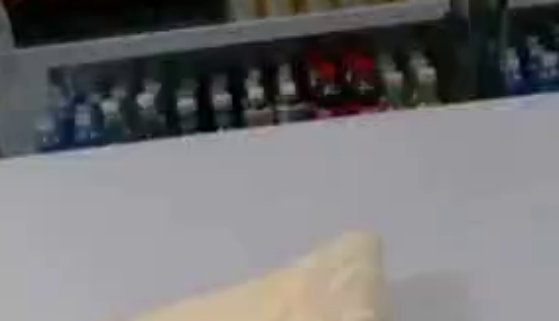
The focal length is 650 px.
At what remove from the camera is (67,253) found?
428 mm

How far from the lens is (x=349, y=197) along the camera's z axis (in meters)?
0.448

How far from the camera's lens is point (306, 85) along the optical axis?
1395 millimetres

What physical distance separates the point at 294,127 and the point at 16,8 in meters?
0.920

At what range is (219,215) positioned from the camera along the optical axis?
1.461 feet

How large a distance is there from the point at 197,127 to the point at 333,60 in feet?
1.073

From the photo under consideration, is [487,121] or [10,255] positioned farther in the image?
[487,121]

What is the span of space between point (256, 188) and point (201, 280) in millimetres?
114

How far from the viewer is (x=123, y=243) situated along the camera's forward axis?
42.8 centimetres

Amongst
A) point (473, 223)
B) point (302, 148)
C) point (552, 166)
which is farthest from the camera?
point (302, 148)

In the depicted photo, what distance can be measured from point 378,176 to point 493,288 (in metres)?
0.152

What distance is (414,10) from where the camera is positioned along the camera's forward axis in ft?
4.173

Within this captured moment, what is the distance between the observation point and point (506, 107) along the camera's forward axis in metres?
0.557

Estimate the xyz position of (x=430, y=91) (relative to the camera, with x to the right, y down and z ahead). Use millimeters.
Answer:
(315, -143, 1351)

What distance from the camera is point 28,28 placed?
1.305 m

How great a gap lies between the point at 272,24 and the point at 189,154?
771 millimetres

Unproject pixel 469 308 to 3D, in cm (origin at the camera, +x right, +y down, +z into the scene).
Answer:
(9.8, 7.6, 32.7)

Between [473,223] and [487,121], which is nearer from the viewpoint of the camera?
[473,223]

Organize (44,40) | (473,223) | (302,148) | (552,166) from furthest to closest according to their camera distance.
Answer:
(44,40) → (302,148) → (552,166) → (473,223)

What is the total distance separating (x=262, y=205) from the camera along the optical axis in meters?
0.453

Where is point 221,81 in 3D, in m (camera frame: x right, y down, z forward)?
(-0.125, -0.170, 1.442)

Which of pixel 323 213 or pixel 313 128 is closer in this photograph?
pixel 323 213

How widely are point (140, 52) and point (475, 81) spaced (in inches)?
25.51
